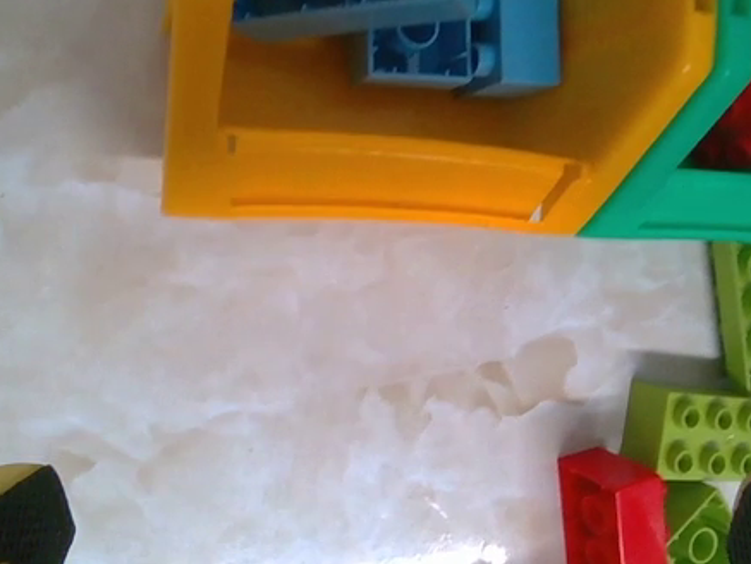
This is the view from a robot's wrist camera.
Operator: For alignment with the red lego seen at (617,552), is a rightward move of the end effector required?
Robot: Yes
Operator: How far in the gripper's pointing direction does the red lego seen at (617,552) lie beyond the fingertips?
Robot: 3.4 in
